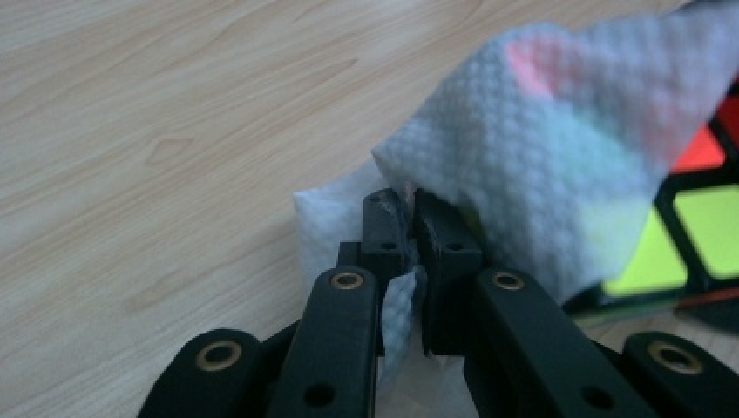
Question: distance camera the point at (x=253, y=63)
Answer: It's roughly 19.3 cm from the lens.

Question: Estimate the camera's range to the white wet wipe near (x=542, y=147).
Answer: Maybe 7.4 cm.

Question: Please report the distance between the lens and the point at (x=75, y=272).
Answer: Depth: 13.4 cm.

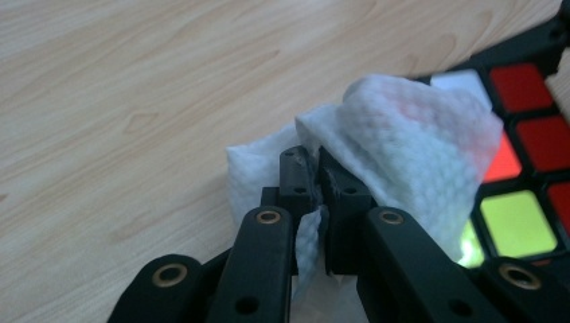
Question: distance camera the white wipe near (x=405, y=150)
Answer: It's roughly 6.6 cm from the lens.

Question: Estimate the camera's range to the point at (x=24, y=69).
Answer: Maybe 19.0 cm.

Question: Please report the distance between the lens and the point at (x=543, y=209).
Answer: Depth: 7.1 cm.

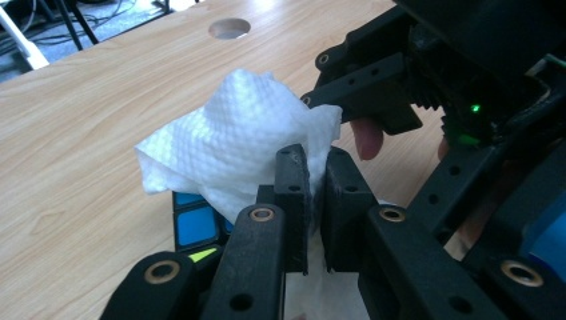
Question: distance camera the point at (x=144, y=196)
Answer: It's roughly 20.0 cm from the lens.

Question: Estimate the camera's range to the puzzle cube near (x=194, y=223).
Answer: Maybe 10.2 cm.

Question: Please report the distance between the lens and the point at (x=131, y=63).
Answer: Depth: 30.0 cm.

